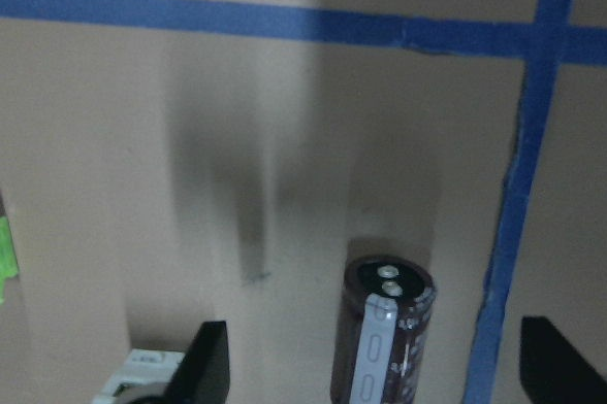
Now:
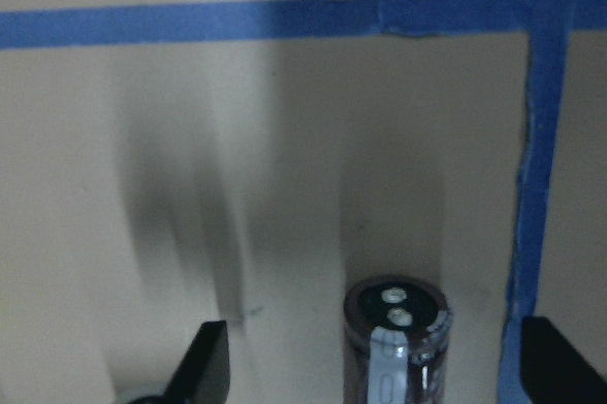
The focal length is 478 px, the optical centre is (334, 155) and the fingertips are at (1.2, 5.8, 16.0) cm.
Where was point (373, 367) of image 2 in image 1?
[365, 326]
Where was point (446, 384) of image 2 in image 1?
[423, 359]
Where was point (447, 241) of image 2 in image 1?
[438, 230]
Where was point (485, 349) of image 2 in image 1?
[461, 330]
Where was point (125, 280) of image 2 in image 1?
[153, 236]
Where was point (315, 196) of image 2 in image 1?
[330, 179]
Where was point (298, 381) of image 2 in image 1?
[295, 344]
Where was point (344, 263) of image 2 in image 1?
[346, 242]
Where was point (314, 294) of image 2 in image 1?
[318, 266]
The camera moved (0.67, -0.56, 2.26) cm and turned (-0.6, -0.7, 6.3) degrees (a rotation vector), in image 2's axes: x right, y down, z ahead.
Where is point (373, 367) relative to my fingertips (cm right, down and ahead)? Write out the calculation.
In image 1: (365, 326)
Lens distortion: small
With the camera's turn undone = (365, 326) rotated by (0.6, 0.7, -6.3) degrees = (389, 316)
Parallax in y = 316 - 367 = -51 px
Pixels from centre = 316 - 155 = 161 px
Depth = (focal length × move down - pixels from centre × move ahead) / parallax = (478 × (-0.56) - 161 × 2.26) / (-51) = (-267.68 - 363.86) / (-51) = -631.54 / (-51) = 12.4 cm
Right of the camera = (x - centre x) × depth / focal length = (373 - 334) × 12.4 / 478 = 1.0 cm
Down from the camera = (y - centre y) × depth / focal length = (367 - 155) × 12.4 / 478 = 5.5 cm
Offset = (right, down, depth) - fingertips = (1.0, 5.5, 12.4) - (1.2, 5.8, 16.0) = (-0.2, -0.3, -3.6) cm
Is that point where the fingertips would close? maybe
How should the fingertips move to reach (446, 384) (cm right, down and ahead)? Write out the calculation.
In image 1: (423, 359)
Lens distortion: small
With the camera's turn undone = (423, 359) rotated by (0.6, 0.7, -6.3) degrees = (450, 342)
Parallax in y = 342 - 384 = -42 px
Pixels from centre = 342 - 155 = 187 px
Depth = (focal length × move down - pixels from centre × move ahead) / parallax = (478 × (-0.56) - 187 × 2.26) / (-42) = (-267.68 - 422.62) / (-42) = -690.3 / (-42) = 16.4 cm
Right of the camera = (x - centre x) × depth / focal length = (446 - 334) × 16.4 / 478 = 3.8 cm
Down from the camera = (y - centre y) × depth / focal length = (384 - 155) × 16.4 / 478 = 7.9 cm
Offset = (right, down, depth) - fingertips = (3.8, 7.9, 16.4) - (1.2, 5.8, 16.0) = (2.6, 2.1, 0.4) cm
Is that point where the fingertips would close? no
